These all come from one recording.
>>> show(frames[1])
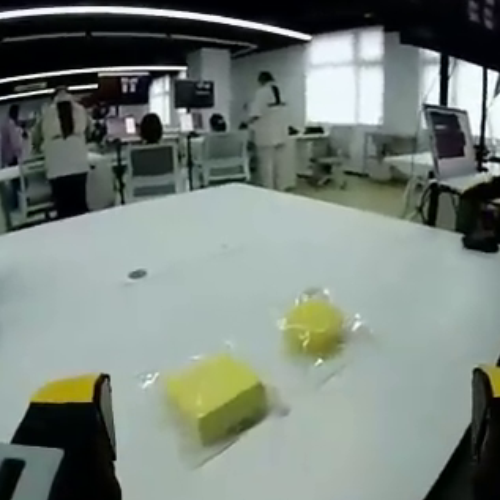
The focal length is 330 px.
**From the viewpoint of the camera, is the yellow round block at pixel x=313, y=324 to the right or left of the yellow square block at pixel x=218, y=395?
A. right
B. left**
A

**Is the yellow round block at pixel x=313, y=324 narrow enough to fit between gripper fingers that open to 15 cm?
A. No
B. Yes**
B

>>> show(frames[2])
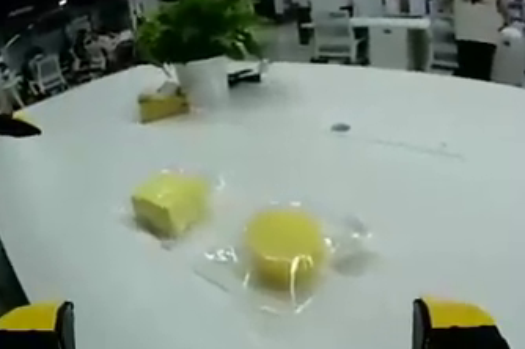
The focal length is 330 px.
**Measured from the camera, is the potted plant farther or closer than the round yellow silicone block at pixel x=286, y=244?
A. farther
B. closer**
A

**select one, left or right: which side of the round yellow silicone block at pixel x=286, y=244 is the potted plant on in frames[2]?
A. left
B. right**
A

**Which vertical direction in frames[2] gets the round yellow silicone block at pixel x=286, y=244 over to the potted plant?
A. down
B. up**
B

